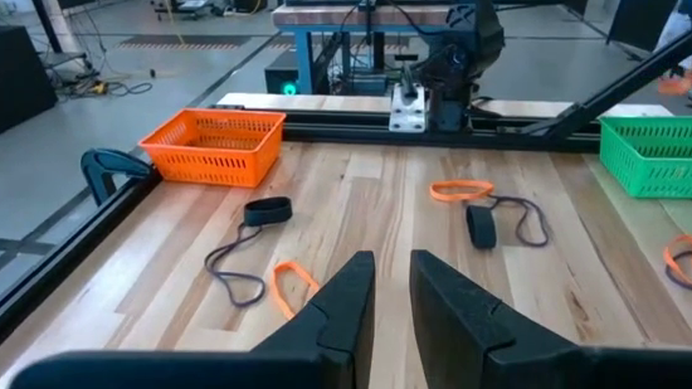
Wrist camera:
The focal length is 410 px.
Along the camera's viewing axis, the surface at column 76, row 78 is 3670 mm out.
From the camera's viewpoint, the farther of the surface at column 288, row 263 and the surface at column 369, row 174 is the surface at column 369, row 174.
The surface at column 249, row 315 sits 340 mm from the camera.
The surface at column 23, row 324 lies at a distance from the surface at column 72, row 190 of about 2224 mm.
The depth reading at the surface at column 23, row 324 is 344 mm.
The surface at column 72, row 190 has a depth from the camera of 2214 mm.
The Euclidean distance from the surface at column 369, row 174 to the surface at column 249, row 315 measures 245 mm.
